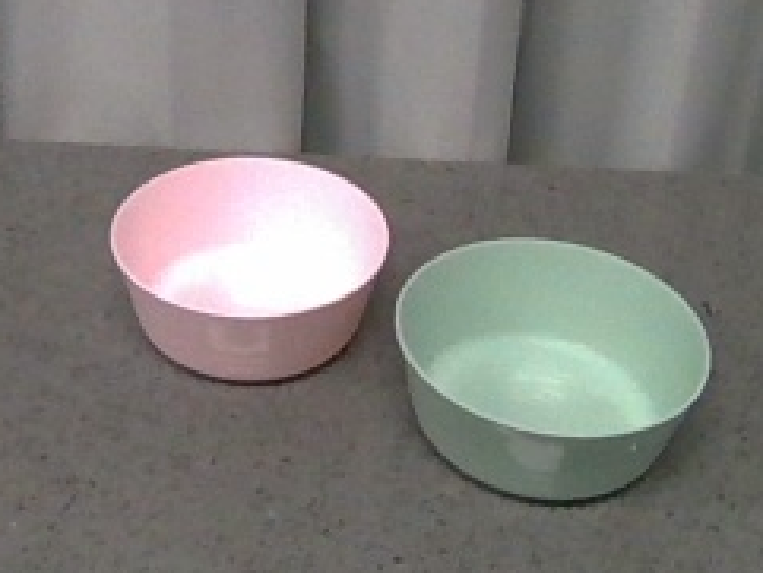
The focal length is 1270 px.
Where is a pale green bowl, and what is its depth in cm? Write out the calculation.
Pixel: (558, 362)
Edge pixels: (409, 368), (707, 368)
Span in pixels = 707 − 409 = 298 px
True span ≈ 11.5 cm
Depth = focal length × true span ÷ span in pixels = 1270 × 11.5 ÷ 298 = 49.0 cm
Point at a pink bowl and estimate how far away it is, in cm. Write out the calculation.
Pixel: (251, 258)
Edge pixels: (121, 270), (378, 270)
Span in pixels = 378 − 121 = 257 px
True span ≈ 11.3 cm
Depth = focal length × true span ÷ span in pixels = 1270 × 11.3 ÷ 257 = 55.8 cm
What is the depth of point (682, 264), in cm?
60.8
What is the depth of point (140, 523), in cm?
46.4
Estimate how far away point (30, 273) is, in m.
0.602
